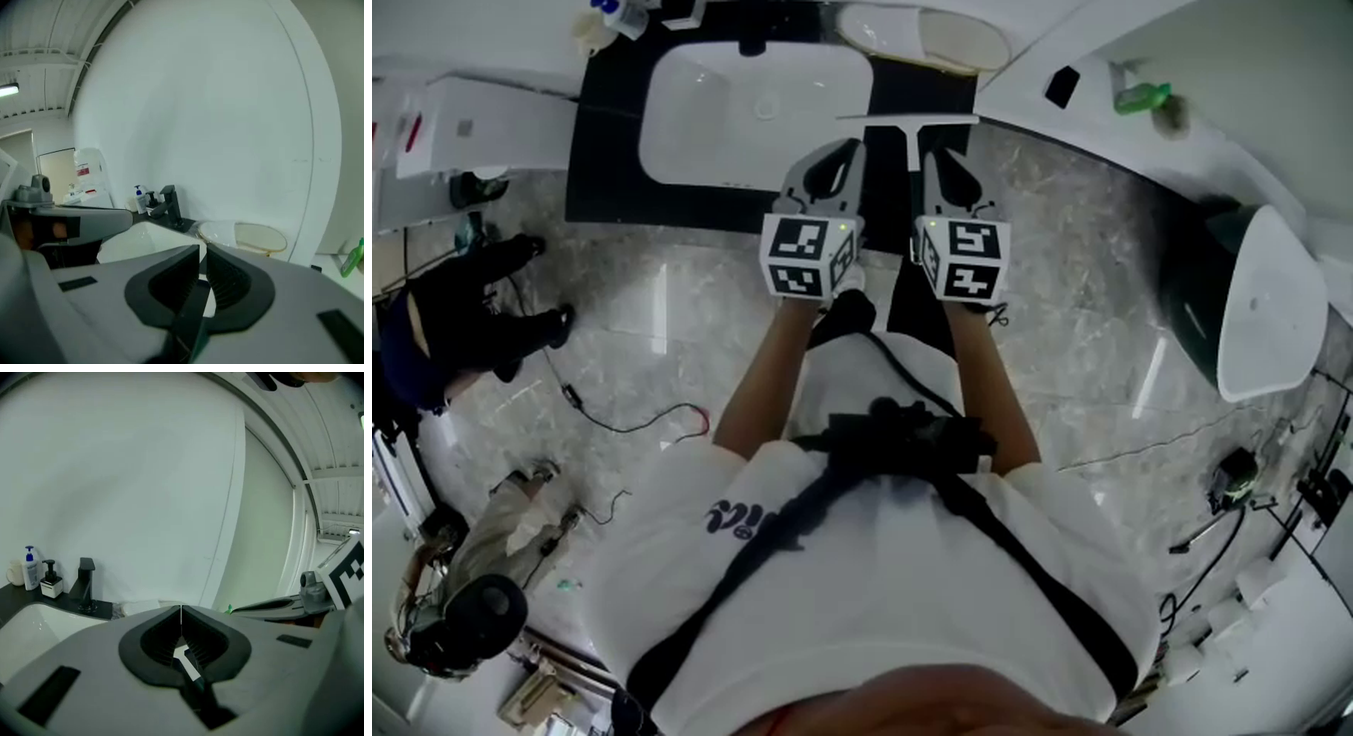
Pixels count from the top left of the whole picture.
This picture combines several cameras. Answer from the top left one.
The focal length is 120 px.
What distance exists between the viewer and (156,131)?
1.757 ft

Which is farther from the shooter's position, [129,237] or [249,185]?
[129,237]

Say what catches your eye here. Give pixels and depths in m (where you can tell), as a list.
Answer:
- pale oval dish [257,238]: 0.301 m
- green bottle [353,257]

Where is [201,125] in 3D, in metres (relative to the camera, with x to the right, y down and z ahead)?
(0.064, -0.204, 0.395)

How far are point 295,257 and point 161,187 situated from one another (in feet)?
2.277

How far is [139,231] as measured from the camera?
0.600 meters

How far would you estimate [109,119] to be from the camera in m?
0.826

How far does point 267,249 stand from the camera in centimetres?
25.0

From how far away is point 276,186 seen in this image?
292 mm

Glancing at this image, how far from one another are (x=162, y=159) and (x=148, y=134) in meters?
0.157

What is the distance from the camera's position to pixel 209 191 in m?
0.453

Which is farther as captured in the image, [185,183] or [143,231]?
[143,231]

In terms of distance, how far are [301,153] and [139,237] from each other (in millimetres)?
762

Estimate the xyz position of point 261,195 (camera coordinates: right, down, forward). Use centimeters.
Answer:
(25.9, 4.5, 32.8)

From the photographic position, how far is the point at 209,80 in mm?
326

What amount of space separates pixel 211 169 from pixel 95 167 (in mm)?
1178

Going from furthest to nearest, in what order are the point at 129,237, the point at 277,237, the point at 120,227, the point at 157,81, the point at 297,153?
the point at 129,237 > the point at 157,81 > the point at 277,237 > the point at 297,153 > the point at 120,227

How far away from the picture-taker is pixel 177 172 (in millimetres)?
526
